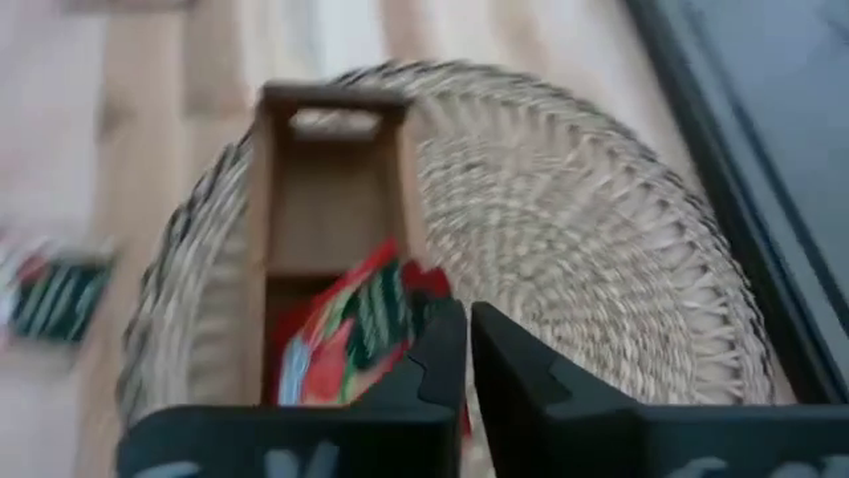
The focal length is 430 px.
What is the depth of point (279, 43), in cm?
28.5
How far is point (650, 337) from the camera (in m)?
0.263
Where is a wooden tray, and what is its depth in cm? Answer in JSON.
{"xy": [334, 193], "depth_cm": 24.5}
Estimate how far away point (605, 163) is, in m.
0.305
